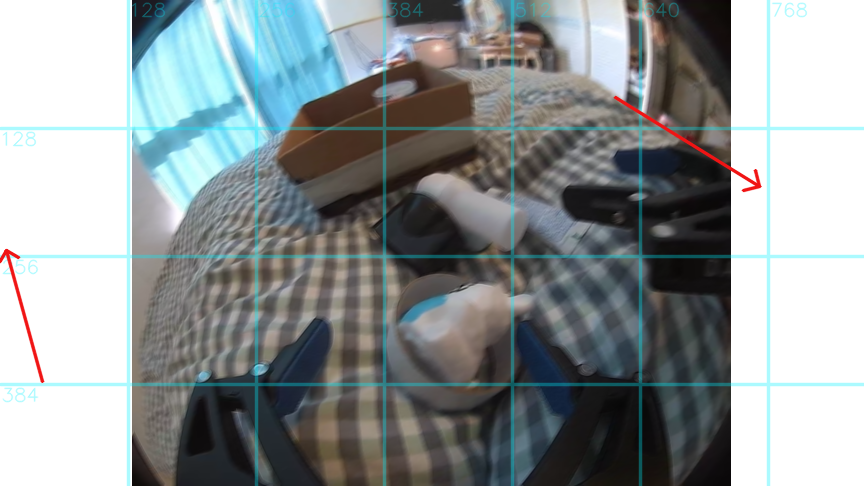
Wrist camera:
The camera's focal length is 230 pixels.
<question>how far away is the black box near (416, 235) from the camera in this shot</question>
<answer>Somewhere near 180 mm.</answer>
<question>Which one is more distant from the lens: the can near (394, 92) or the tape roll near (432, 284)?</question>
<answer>It would be the can.</answer>
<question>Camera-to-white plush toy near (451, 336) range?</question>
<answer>Roughly 89 mm from the viewpoint.</answer>
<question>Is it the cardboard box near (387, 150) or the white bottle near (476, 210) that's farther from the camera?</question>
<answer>The cardboard box is farther.</answer>
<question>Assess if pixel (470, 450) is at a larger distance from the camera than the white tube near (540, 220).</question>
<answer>Nope</answer>
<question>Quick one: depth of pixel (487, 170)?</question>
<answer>Maybe 224 mm.</answer>
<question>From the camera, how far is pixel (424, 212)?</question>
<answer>About 186 mm.</answer>
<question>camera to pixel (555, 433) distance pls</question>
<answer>63 mm from the camera.</answer>
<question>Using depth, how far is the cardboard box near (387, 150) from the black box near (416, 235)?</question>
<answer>About 110 mm, straight-line.</answer>
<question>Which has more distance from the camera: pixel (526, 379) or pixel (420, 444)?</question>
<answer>That's pixel (526, 379).</answer>
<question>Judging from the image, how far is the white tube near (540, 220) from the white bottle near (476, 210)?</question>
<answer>They're about 52 mm apart.</answer>
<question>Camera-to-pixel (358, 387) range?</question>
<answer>Roughly 102 mm from the viewpoint.</answer>
